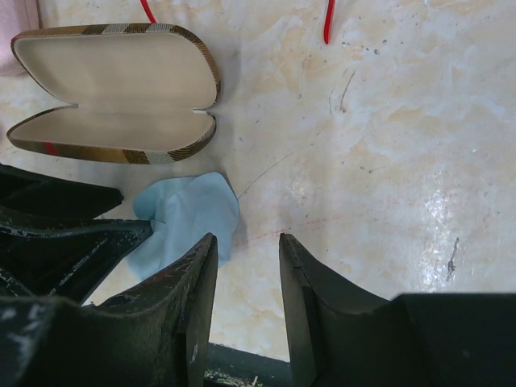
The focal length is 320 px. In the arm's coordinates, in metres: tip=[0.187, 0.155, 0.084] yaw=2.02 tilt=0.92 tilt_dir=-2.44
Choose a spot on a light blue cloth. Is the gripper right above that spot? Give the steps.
Light blue cloth: at (185, 209)
Spot straight below the gripper: (285, 225)
Error right in the image ≈ -0.069 m
Error up in the image ≈ 0.012 m
Image right, in the arm's axes = (cos(yaw), sin(yaw)) = (cos(2.02), sin(2.02)) = (-0.434, 0.901)
Image up, in the arm's axes = (-sin(yaw), cos(yaw)) = (-0.901, -0.434)
Move = error right × image right + error up × image up = -0.069 × (-0.434, 0.901) + 0.012 × (-0.901, -0.434) = (0.019, -0.067) m
Goal = tip + move = (0.187, 0.155) + (0.019, -0.067) = (0.206, 0.088) m
Distance to move = √(0.019² + (-0.067)²) = 0.070 m
Lined up (within 0.02 m)? 0.070 ≥ 0.02, so no
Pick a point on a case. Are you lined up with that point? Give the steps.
Case: at (137, 85)
Spot straight below the gripper: (285, 225)
Error right in the image ≈ -0.119 m
Error up in the image ≈ 0.110 m
Image right, in the arm's axes = (cos(yaw), sin(yaw)) = (cos(2.02), sin(2.02)) = (-0.434, 0.901)
Image up, in the arm's axes = (-sin(yaw), cos(yaw)) = (-0.901, -0.434)
Move = error right × image right + error up × image up = -0.119 × (-0.434, 0.901) + 0.110 × (-0.901, -0.434) = (-0.047, -0.155) m
Goal = tip + move = (0.187, 0.155) + (-0.047, -0.155) = (0.140, 0.000) m
Distance to move = √((-0.047)² + (-0.155)²) = 0.162 m
Lined up (within 0.02 m)? 0.162 ≥ 0.02, so no
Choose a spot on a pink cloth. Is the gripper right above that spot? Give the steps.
Pink cloth: at (18, 14)
Spot straight below the gripper: (285, 225)
Error right in the image ≈ -0.214 m
Error up in the image ≈ 0.169 m
Image right, in the arm's axes = (cos(yaw), sin(yaw)) = (cos(2.02), sin(2.02)) = (-0.434, 0.901)
Image up, in the arm's axes = (-sin(yaw), cos(yaw)) = (-0.901, -0.434)
Move = error right × image right + error up × image up = -0.214 × (-0.434, 0.901) + 0.169 × (-0.901, -0.434) = (-0.059, -0.266) m
Goal = tip + move = (0.187, 0.155) + (-0.059, -0.266) = (0.128, -0.111) m
Distance to move = √((-0.059)² + (-0.266)²) = 0.272 m
Lined up (within 0.02 m)? 0.272 ≥ 0.02, so no
